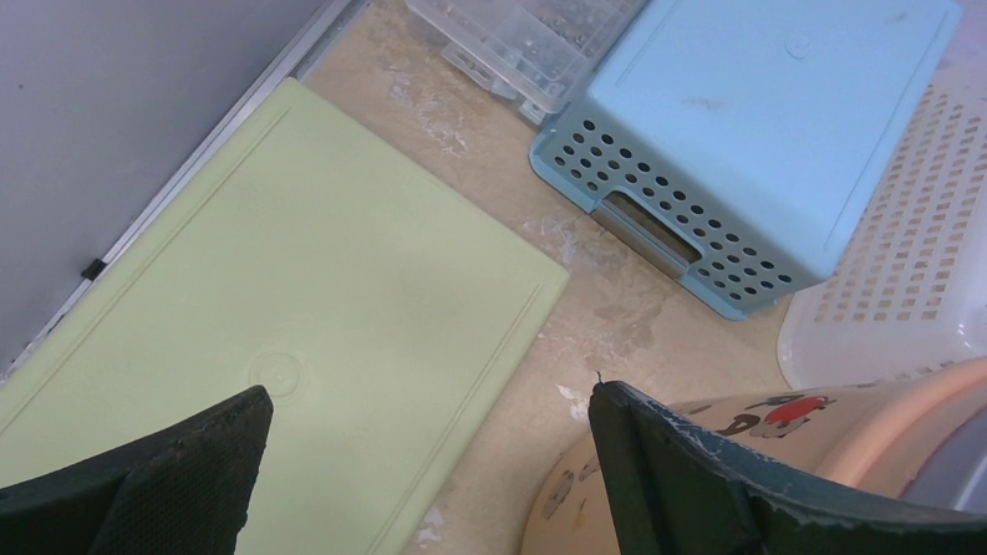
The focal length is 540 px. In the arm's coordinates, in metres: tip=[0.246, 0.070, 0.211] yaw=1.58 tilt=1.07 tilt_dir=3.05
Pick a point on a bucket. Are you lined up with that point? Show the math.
Bucket: at (889, 436)
Spot straight below the gripper: (403, 409)
Error right in the picture ≈ 0.105 m
Error up in the picture ≈ -0.011 m
Picture right, in the arm's axes = (cos(yaw), sin(yaw)) = (cos(1.58), sin(1.58)) = (-0.009, 1.000)
Picture up, in the arm's axes = (-sin(yaw), cos(yaw)) = (-1.000, -0.009)
Move = error right × picture right + error up × picture up = 0.105 × (-0.009, 1.000) + (-0.011) × (-1.000, -0.009) = (0.010, 0.105) m
Target = tip + move = (0.246, 0.070) + (0.010, 0.105) = (0.256, 0.175) m
Distance to move = √(0.010² + 0.105²) = 0.105 m
Lined up (within 0.02 m)? 0.105 ≥ 0.02, so no
